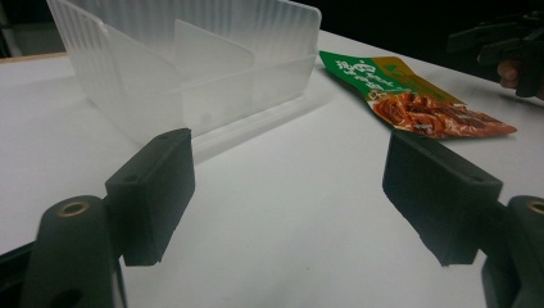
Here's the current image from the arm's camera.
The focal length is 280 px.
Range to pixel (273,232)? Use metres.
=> 0.171 m
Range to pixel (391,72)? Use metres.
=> 0.444 m
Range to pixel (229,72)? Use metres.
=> 0.277 m
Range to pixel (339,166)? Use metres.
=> 0.238 m
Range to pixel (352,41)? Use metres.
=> 0.620 m
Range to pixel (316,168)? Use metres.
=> 0.231 m
